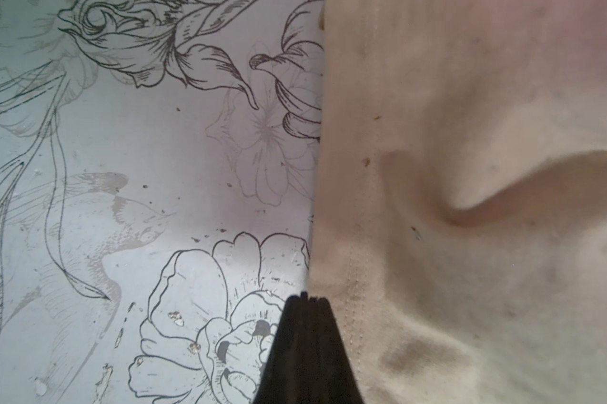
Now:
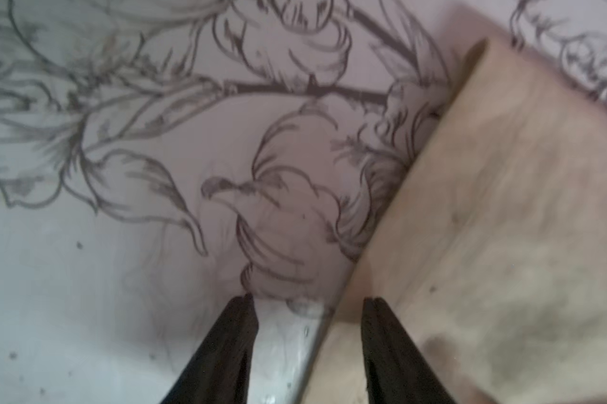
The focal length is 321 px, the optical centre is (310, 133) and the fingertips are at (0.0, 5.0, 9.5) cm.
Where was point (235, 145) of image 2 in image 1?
[268, 30]
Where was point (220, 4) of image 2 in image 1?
out of view
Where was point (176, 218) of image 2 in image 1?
[235, 85]
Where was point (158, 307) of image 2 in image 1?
[230, 148]
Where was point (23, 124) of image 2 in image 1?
[141, 36]
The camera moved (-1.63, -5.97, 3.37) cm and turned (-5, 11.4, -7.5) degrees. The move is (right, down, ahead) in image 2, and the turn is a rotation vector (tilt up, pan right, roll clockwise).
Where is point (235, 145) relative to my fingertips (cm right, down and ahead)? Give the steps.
Match in image 1: (268, 30)
Lens distortion: small
Without the rotation = (268, 30) rotated by (5, -11.4, 7.5) degrees = (215, -17)
Shift in y = -17 − 145 = -162 px
Pixels from centre = -17 − 133 = -150 px
Depth = (focal length × move down − pixels from centre × move ahead) / shift = (321 × (-5.97) − (-150) × 3.37) / (-162) = (-1916.37 − (-505.5)) / (-162) = -1410.87 / (-162) = 8.7 cm
Right of the camera = (x − centre x) × depth / focal length = (235 − 310) × 8.7 / 321 = -2.0 cm
Down from the camera = (y − centre y) × depth / focal length = (145 − 133) × 8.7 / 321 = 0.3 cm
Offset = (right, down, depth) − fingertips = (-2.0, 0.3, 8.7) − (0.0, 5.0, 9.5) = (-2.0, -4.7, -0.8) cm
Between the fingers? no
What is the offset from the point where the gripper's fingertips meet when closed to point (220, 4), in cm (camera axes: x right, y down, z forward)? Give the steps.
Match in image 1: out of view, so can't triangulate
Estimated depth ≈ 8.9 cm
Right of the camera ≈ -2.5 cm
Down from the camera ≈ -3.3 cm
Offset = (right, down, depth) − fingertips = (-2.5, -3.3, 8.9) − (0.0, 5.0, 9.5) = (-2.5, -8.3, -0.6) cm
Between the fingers? no
